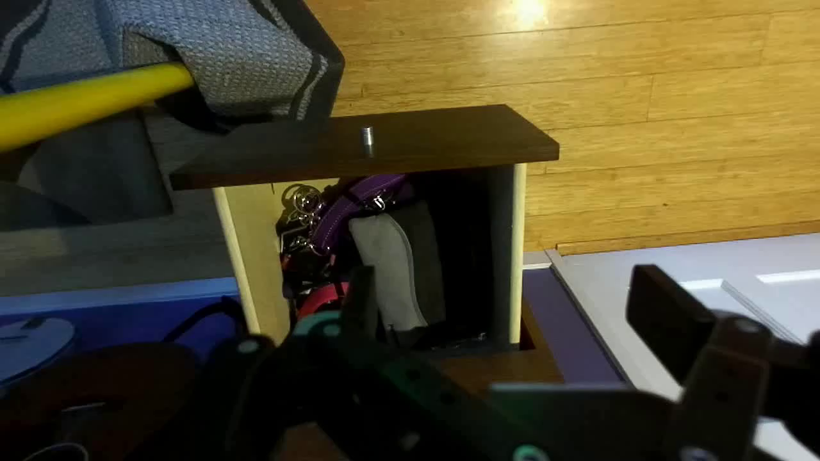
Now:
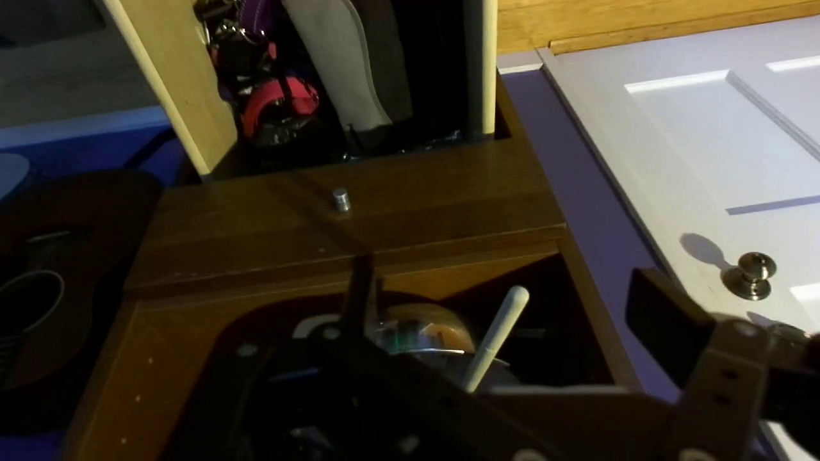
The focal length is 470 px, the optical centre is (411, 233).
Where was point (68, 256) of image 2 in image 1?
[97, 429]
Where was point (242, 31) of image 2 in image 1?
[311, 245]
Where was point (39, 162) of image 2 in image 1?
[82, 329]
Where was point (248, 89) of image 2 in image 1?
[308, 291]
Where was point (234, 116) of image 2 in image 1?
[290, 311]
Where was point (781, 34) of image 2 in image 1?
[766, 250]
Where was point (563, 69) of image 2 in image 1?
[569, 268]
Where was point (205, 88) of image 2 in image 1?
[274, 287]
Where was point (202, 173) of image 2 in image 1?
hidden
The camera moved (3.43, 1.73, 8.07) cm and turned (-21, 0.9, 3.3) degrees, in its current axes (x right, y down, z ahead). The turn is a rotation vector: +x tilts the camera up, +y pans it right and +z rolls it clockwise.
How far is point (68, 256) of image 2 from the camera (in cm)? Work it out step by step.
In image 1: (97, 429)
Lens distortion: small
With the camera's turn undone = (97, 429) rotated by (21, -0.9, -3.3) degrees = (119, 264)
Disparity in x = 119 - 68 = 51 px
Pixels from centre = 119 - 411 = -292 px
Depth = (focal length · move right - pixels from centre · move ahead) / disparity = (470 · 3.43 - (-292) · 8.07) / 51 = (1612.1 - (-2356.44)) / 51 = 3968.54 / 51 = 77.8 cm
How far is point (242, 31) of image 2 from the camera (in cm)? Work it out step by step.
In image 1: (311, 245)
Lens distortion: small
With the camera's turn undone = (311, 245) rotated by (21, -0.9, -3.3) degrees = (293, 73)
Disparity in x = 293 - 242 = 51 px
Pixels from centre = 293 - 411 = -118 px
Depth = (focal length · move right - pixels from centre · move ahead) / disparity = (470 · 3.43 - (-118) · 8.07) / 51 = (1612.1 - (-952.26)) / 51 = 2564.36 / 51 = 50.3 cm
